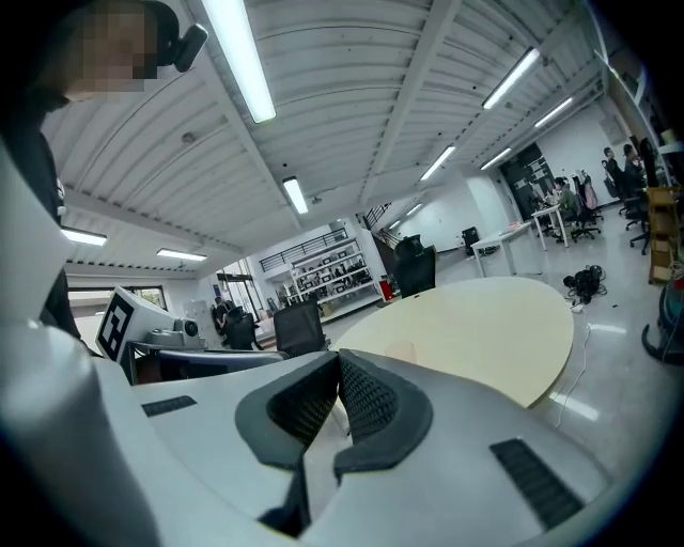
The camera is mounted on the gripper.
If you measured straight from the surface at column 407, row 293 to the surface at column 294, row 265 with a ruler, what would you get (feet)?
10.8

Give me the depth of the surface at column 407, row 293. Answer in feet.
4.5

Check whether the distance from the camera to the surface at column 308, row 331 is below 2 ft. Answer yes or no.
no

What's the distance from my viewpoint to the surface at column 297, row 191 (feet)?
7.9

